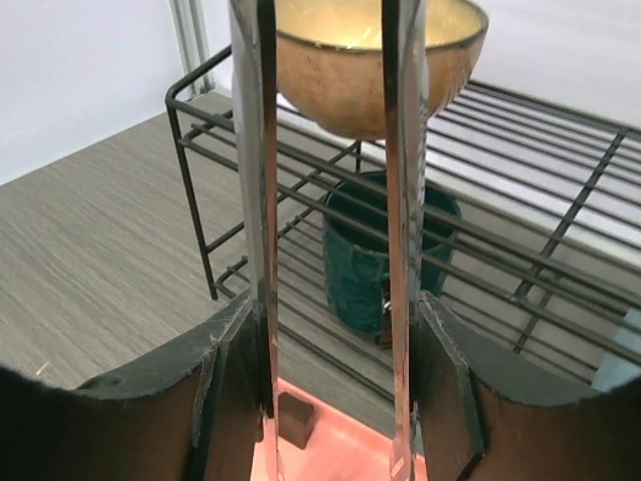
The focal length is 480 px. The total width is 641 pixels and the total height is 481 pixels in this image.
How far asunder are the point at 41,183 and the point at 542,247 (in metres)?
0.495

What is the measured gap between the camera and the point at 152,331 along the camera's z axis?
14.17 inches

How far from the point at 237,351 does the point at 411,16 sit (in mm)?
76

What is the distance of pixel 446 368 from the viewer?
92mm

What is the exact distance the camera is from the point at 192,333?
10.7cm

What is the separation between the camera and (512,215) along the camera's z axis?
449 millimetres

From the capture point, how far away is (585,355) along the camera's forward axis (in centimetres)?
32.8

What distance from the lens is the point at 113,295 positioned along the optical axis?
38.8 cm

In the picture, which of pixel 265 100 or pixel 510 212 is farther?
pixel 510 212

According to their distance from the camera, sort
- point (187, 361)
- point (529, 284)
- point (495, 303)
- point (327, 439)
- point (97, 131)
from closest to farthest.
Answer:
point (187, 361), point (529, 284), point (327, 439), point (495, 303), point (97, 131)

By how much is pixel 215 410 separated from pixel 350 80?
0.181 m

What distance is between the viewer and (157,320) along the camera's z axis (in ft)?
1.207

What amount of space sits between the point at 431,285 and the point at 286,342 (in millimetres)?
116

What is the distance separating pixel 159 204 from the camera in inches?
18.72

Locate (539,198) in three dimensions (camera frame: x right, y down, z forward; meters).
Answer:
(0.211, -0.041, 0.451)

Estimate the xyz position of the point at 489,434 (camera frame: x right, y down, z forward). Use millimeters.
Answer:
(24, 27, 65)

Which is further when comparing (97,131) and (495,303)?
(97,131)

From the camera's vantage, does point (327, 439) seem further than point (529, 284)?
Yes

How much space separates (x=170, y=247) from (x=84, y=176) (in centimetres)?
15.9

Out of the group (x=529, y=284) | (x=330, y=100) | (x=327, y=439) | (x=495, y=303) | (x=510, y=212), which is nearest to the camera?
(x=529, y=284)

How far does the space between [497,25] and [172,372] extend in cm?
43.0

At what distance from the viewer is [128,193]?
49.0 cm

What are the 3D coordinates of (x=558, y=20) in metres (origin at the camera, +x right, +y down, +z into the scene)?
(0.193, -0.179, 0.378)
